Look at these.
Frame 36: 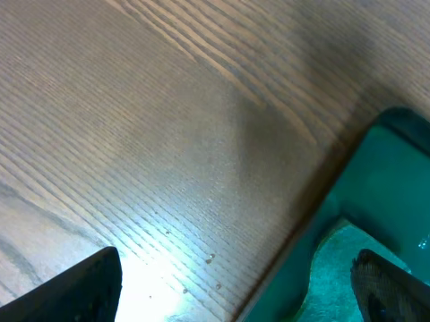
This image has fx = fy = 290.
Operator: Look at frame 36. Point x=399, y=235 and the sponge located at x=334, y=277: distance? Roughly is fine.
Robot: 0.08 m
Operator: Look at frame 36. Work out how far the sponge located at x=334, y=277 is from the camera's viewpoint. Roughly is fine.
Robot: 0.23 m
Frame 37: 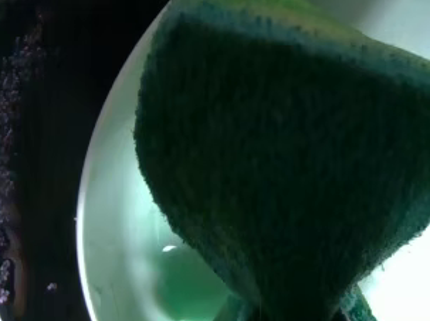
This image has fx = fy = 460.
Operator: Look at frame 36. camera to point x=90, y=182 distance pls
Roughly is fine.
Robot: 0.27 m
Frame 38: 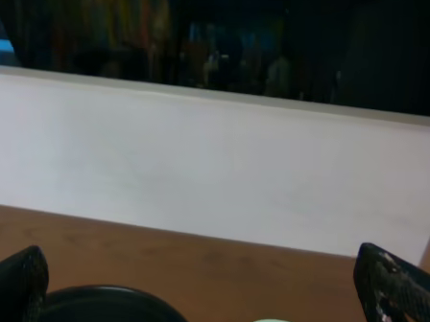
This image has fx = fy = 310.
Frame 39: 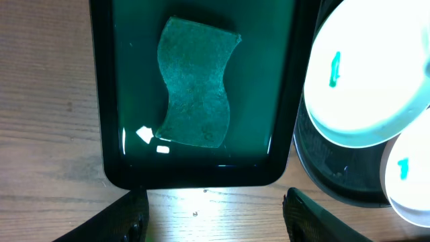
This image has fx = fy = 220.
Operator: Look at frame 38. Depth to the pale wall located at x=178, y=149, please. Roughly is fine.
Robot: 0.76 m
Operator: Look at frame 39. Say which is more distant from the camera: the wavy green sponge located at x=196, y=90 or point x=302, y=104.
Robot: point x=302, y=104
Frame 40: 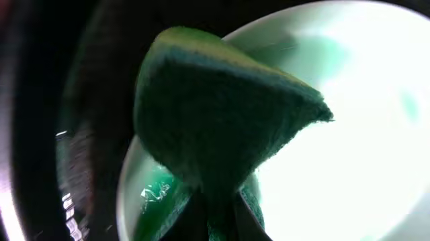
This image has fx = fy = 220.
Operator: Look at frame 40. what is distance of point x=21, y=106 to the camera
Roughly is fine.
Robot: 0.08 m
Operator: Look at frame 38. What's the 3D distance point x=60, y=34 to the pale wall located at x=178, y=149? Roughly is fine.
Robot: 0.40 m
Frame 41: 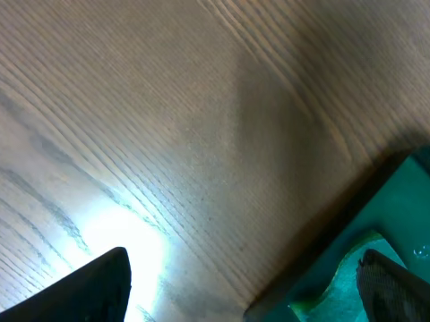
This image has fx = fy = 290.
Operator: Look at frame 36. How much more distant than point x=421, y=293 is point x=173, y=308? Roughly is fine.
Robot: 0.20 m
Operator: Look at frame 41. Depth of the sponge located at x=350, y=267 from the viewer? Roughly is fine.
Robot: 0.27 m
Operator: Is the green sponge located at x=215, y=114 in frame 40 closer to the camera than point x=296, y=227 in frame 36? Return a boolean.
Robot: true
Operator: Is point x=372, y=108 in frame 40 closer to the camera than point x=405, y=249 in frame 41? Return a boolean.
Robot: true
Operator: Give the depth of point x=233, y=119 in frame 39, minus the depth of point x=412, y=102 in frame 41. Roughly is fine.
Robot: -0.04 m
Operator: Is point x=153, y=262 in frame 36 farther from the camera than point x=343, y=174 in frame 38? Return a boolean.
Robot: false
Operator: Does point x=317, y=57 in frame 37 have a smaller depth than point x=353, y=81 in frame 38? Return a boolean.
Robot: true
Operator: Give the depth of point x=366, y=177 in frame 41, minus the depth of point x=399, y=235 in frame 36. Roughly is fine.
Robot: 0.04 m
